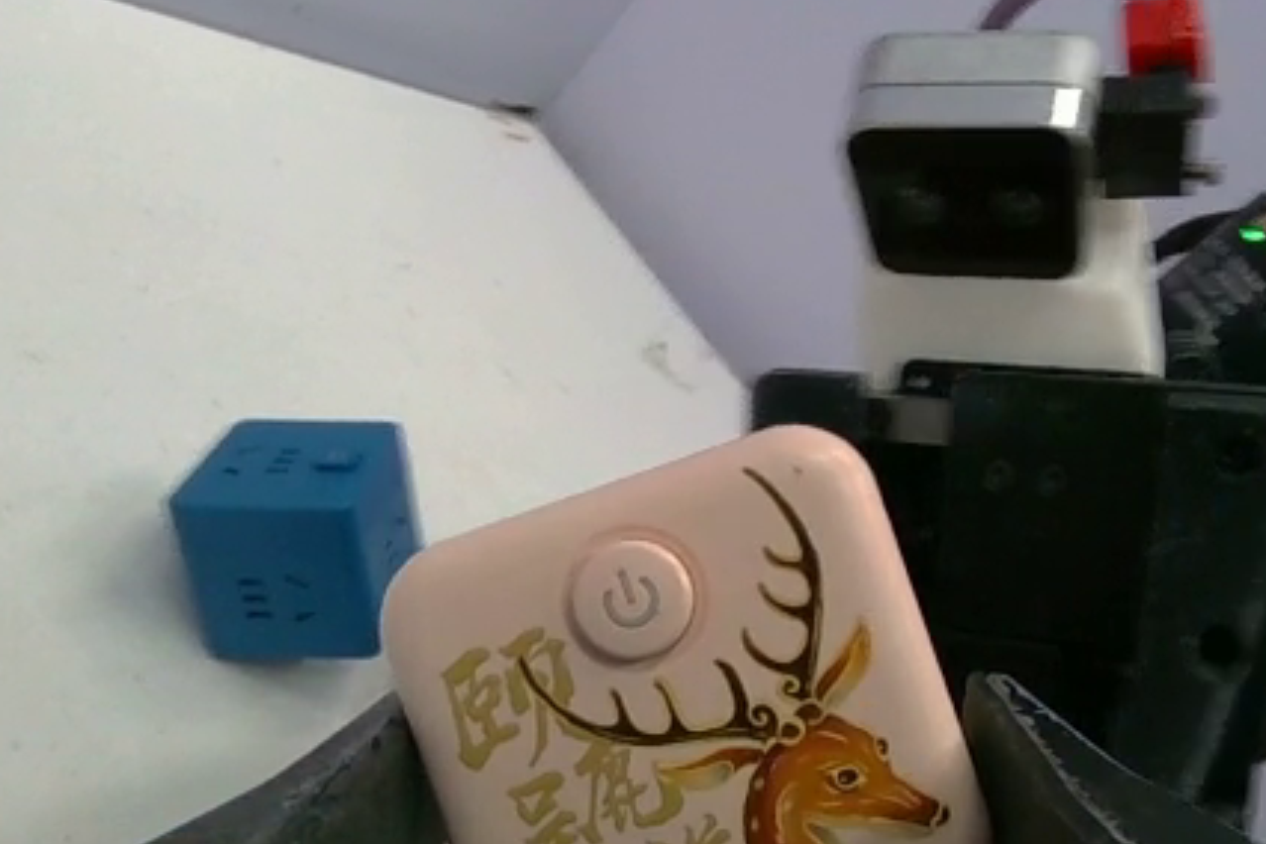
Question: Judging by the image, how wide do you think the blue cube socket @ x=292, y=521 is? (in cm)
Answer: 7.5

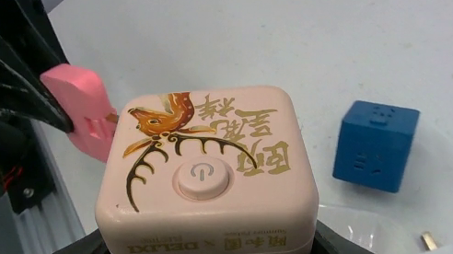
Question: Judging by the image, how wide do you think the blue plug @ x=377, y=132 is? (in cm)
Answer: 5.7

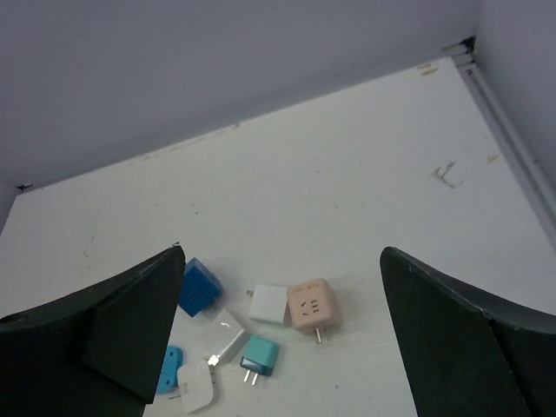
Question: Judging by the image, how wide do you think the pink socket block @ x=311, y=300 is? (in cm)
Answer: 6.2

